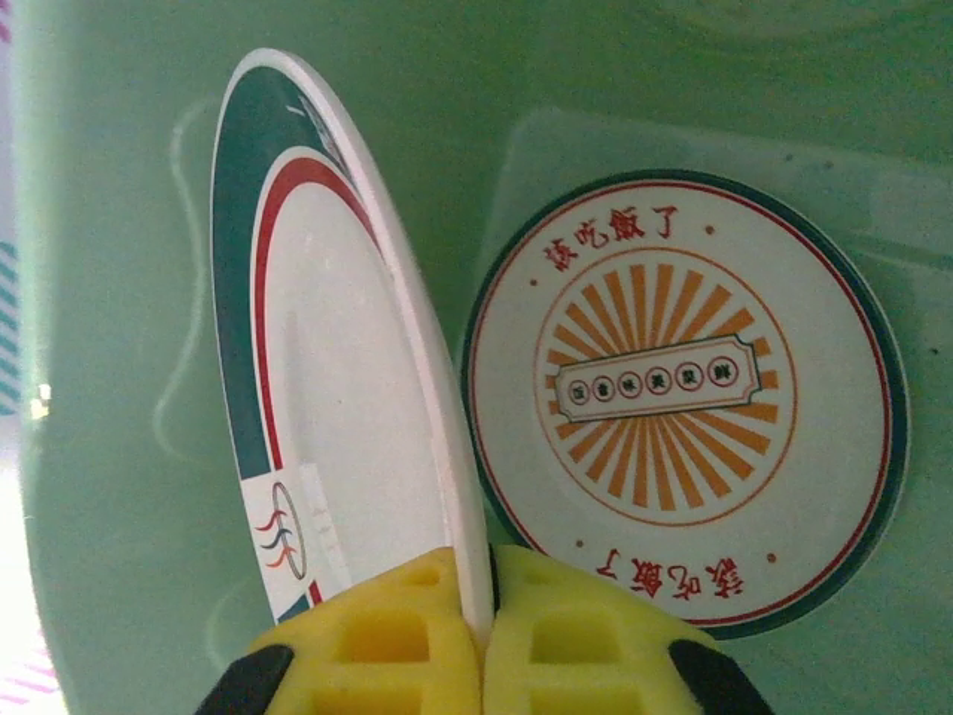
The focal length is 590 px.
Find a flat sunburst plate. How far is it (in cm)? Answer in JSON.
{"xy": [679, 393], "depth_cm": 22.2}
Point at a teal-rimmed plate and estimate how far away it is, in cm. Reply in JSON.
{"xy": [335, 373], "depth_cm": 15.9}
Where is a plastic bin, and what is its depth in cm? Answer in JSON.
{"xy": [106, 179], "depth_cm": 18.4}
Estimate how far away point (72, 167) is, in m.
0.176
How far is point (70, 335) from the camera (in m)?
0.195
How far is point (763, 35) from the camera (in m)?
0.204
